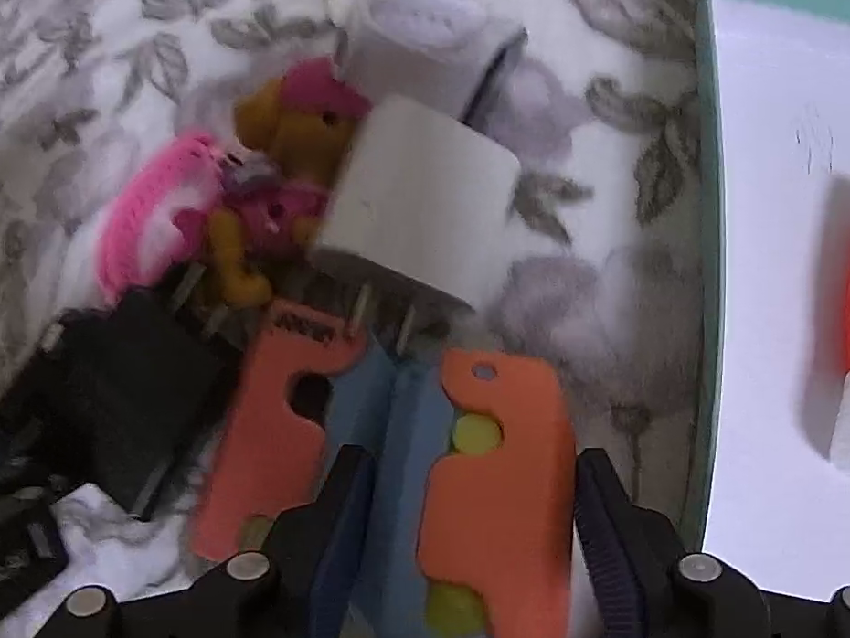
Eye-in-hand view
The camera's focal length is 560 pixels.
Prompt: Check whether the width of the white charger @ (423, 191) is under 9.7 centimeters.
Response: Yes.

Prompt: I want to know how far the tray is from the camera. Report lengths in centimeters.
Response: 14.8 centimeters.

